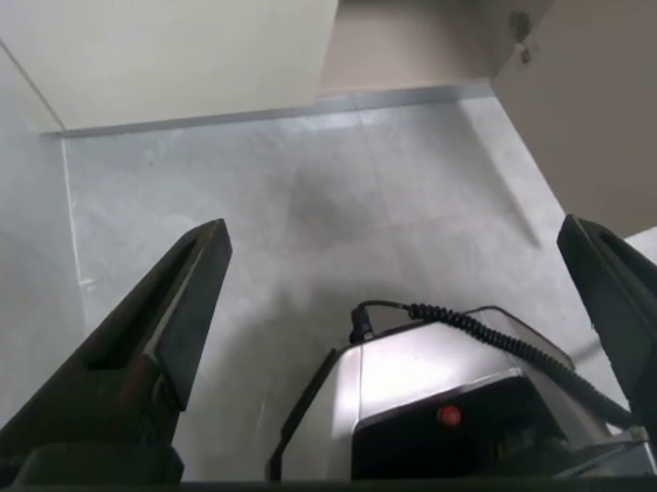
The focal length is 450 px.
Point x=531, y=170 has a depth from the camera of 98.4 cm.
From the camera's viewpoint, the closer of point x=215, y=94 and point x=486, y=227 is point x=215, y=94.
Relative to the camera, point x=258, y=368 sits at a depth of 75.4 cm.
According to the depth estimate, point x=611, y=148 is 71.7 cm from the camera.
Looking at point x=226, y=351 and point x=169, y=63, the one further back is point x=226, y=351.
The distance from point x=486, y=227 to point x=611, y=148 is 27.9 cm.
